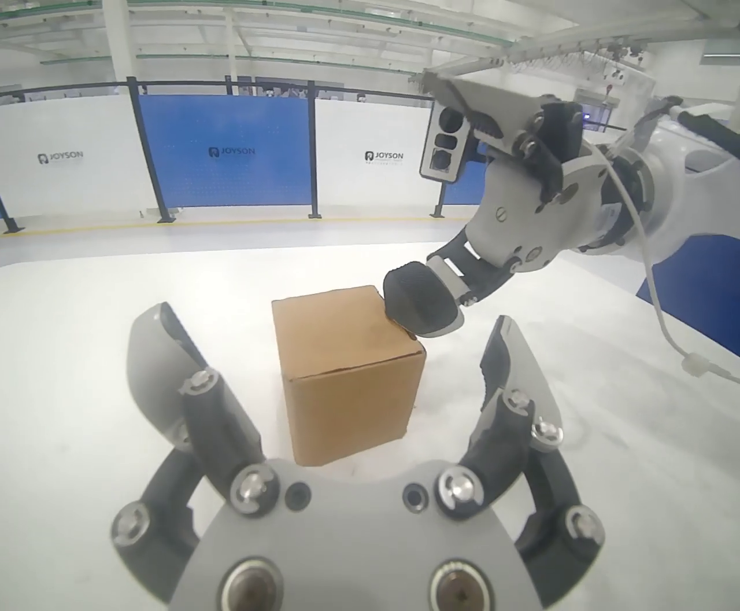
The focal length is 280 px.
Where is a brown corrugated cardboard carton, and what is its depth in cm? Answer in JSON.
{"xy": [350, 368], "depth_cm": 14.3}
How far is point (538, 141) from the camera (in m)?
0.117
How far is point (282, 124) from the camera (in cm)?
257.1
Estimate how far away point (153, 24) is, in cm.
322.6
